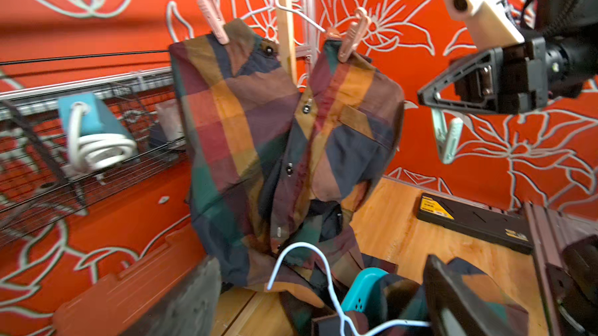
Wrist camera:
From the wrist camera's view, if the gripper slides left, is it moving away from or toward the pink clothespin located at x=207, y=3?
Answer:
toward
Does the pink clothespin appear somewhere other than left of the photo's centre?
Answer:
no
